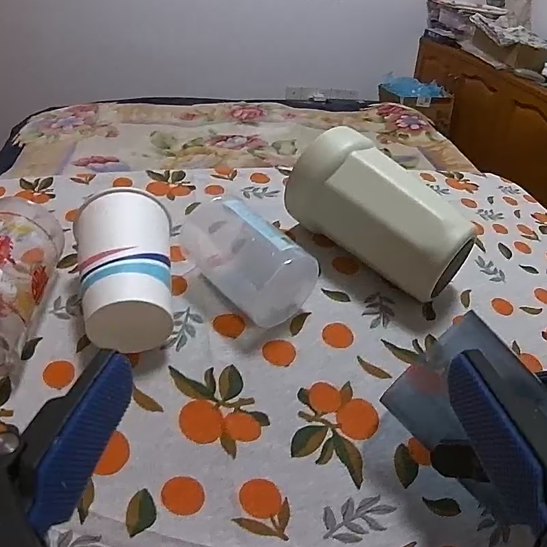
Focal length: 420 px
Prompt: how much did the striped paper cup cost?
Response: I can't tell the price of the paper cup from a photo.

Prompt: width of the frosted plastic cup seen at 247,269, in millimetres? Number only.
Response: 54

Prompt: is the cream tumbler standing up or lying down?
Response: lying on its side

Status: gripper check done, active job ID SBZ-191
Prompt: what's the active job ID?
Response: The active job ID is SBZ-191.

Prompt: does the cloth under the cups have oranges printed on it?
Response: Yes, it has oranges and leaves printed on it.

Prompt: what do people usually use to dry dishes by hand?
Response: a tea towel

